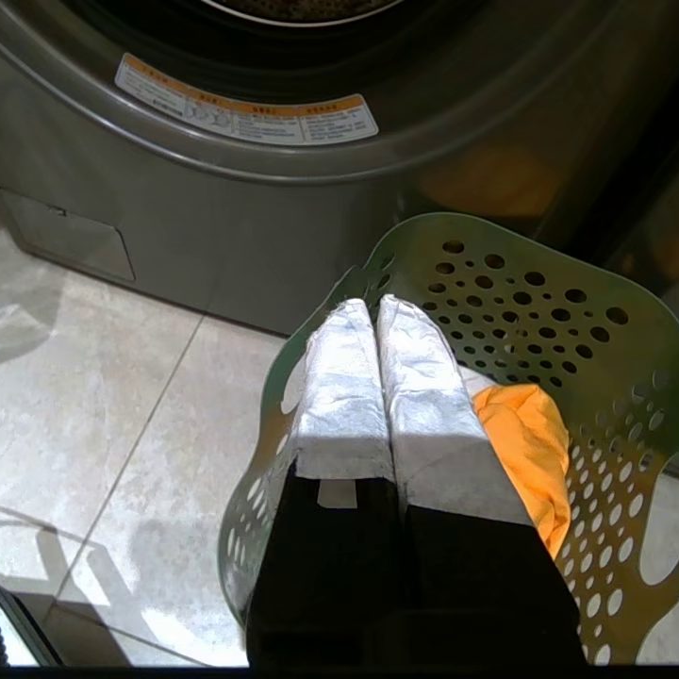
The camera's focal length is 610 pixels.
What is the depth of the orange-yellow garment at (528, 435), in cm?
57.3
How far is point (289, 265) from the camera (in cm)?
65.9
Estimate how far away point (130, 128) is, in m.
0.559
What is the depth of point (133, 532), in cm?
67.1
